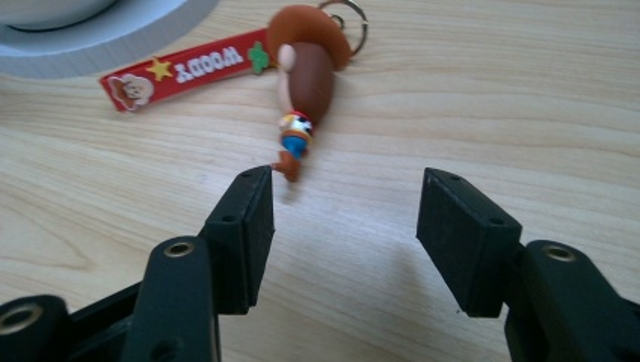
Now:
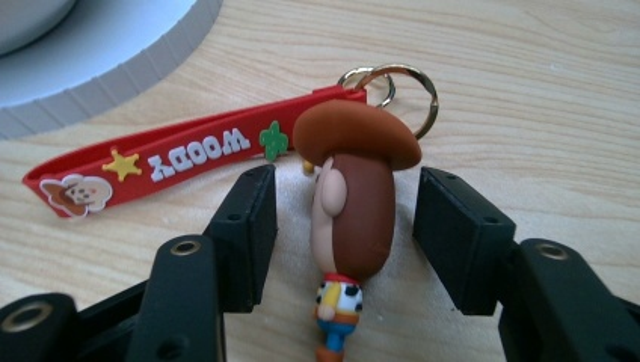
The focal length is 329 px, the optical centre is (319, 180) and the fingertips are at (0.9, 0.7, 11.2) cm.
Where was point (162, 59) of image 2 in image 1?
[183, 19]
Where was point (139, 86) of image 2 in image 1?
[168, 38]
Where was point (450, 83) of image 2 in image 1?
[388, 23]
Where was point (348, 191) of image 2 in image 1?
[297, 59]
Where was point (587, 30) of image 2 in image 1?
out of view
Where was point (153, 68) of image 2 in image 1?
[177, 26]
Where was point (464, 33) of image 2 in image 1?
out of view
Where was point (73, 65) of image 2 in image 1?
[124, 23]
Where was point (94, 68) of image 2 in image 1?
[139, 24]
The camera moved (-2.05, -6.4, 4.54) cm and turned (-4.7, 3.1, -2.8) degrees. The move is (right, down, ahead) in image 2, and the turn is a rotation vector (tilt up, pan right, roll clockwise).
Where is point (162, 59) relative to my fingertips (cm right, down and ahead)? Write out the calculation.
In image 1: (183, 19)
Lens distortion: small
With the camera's turn undone = (183, 19) rotated by (4.7, -3.1, 2.8) degrees = (164, -28)
Parallax in y = -28 - 59 = -87 px
Pixels from centre = -28 - 180 = -208 px
Depth = (focal length * move down - pixels from centre * move ahead) / parallax = (329 * (-6.4) - (-208) * 4.54) / (-87) = (-2105.6 - (-944.32)) / (-87) = -1161.28 / (-87) = 13.3 cm
Right of the camera = (x - centre x) * depth / focal length = (162 - 319) * 13.3 / 329 = -6.3 cm
Down from the camera = (y - centre y) * depth / focal length = (59 - 180) * 13.3 / 329 = -4.9 cm
Offset = (right, down, depth) - fingertips = (-6.3, -4.9, 13.3) - (0.9, 0.7, 11.2) = (-7.2, -5.6, 2.1) cm
Between the fingers? no
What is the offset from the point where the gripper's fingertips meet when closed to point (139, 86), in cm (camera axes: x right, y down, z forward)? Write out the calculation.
In image 1: (168, 38)
Lens distortion: small
With the camera's turn undone = (168, 38) rotated by (4.7, -3.1, 2.8) degrees = (147, -8)
Parallax in y = -8 - 86 = -94 px
Pixels from centre = -8 - 180 = -188 px
Depth = (focal length * move down - pixels from centre * move ahead) / parallax = (329 * (-6.4) - (-188) * 4.54) / (-94) = (-2105.6 - (-853.52)) / (-94) = -1252.08 / (-94) = 13.3 cm
Right of the camera = (x - centre x) * depth / focal length = (139 - 319) * 13.3 / 329 = -7.3 cm
Down from the camera = (y - centre y) * depth / focal length = (86 - 180) * 13.3 / 329 = -3.8 cm
Offset = (right, down, depth) - fingertips = (-7.3, -3.8, 13.3) - (0.9, 0.7, 11.2) = (-8.2, -4.5, 2.1) cm
Between the fingers? no
